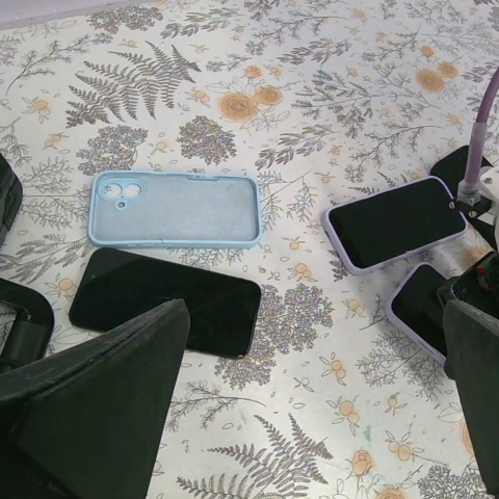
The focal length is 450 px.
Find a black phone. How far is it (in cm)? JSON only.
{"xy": [129, 283], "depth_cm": 37.4}
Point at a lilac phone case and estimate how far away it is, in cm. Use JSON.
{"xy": [356, 270], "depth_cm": 42.9}
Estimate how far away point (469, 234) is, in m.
0.492
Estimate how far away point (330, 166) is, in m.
0.485
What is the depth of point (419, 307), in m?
0.424
